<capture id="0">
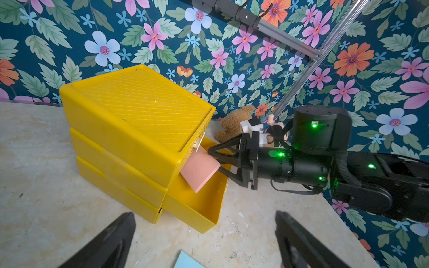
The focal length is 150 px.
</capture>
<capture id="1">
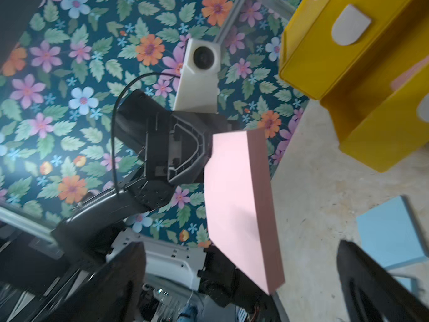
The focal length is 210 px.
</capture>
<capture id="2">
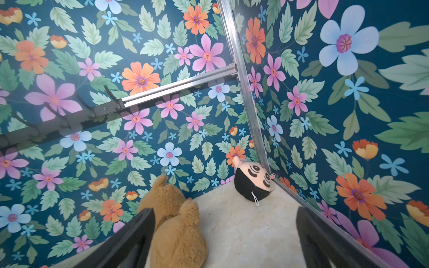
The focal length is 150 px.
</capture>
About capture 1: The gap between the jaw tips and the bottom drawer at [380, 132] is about 19.9cm.
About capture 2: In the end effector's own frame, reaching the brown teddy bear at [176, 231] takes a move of 9.1cm to the left, 21.6cm down and 12.0cm forward.
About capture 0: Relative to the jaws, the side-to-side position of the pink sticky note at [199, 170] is 1.5cm to the left.
